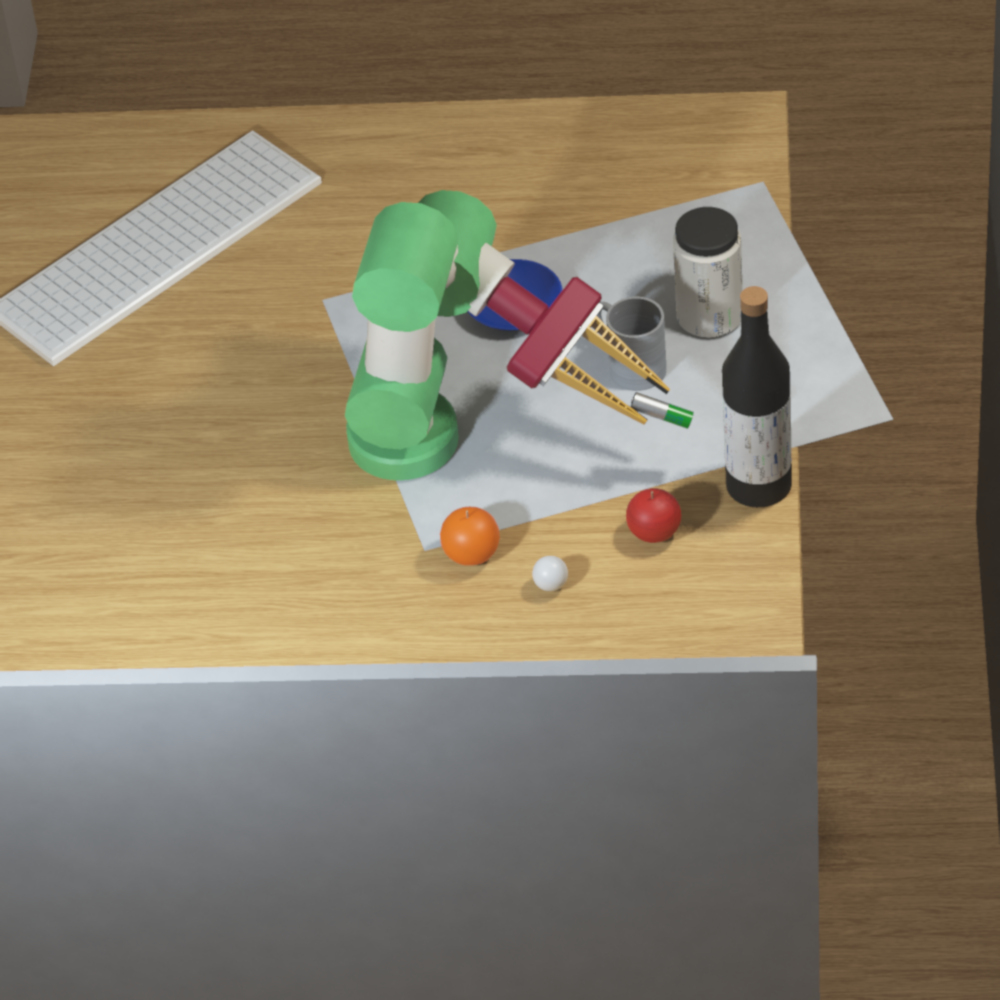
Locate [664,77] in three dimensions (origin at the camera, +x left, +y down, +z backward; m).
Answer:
(-0.267, -0.685, -5.953)

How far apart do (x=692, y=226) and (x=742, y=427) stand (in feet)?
1.024

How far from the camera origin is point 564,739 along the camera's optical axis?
386.6 cm

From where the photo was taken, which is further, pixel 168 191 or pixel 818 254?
pixel 818 254

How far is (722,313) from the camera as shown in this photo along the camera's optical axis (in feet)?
14.225

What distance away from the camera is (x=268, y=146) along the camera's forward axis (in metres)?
4.629

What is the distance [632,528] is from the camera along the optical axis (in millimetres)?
4133

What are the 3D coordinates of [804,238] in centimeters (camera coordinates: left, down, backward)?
(-47.1, -40.4, -567.7)

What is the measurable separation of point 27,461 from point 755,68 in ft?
6.610

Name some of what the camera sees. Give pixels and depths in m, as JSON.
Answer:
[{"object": "ball", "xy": [550, 573], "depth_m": 4.090}, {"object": "mug", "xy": [639, 337], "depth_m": 4.253}]

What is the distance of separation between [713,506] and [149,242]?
823 mm

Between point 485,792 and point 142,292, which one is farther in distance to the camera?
point 142,292

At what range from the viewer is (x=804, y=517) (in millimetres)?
5288

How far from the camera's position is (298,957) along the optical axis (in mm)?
4175

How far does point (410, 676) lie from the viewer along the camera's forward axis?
12.471ft

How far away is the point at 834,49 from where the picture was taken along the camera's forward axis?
597.0 centimetres

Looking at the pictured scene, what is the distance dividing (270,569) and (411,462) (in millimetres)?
207

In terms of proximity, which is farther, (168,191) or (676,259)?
(168,191)
